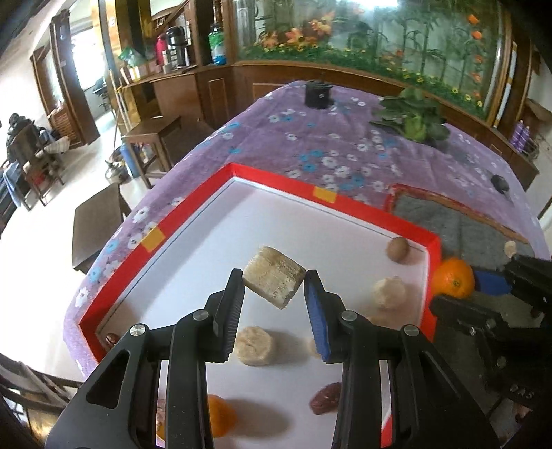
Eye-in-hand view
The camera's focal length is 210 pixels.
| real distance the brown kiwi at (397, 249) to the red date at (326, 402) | 5.7 inches |
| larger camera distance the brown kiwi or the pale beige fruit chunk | the brown kiwi |
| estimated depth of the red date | 3.9 inches |
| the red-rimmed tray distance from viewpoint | 9.3 inches |
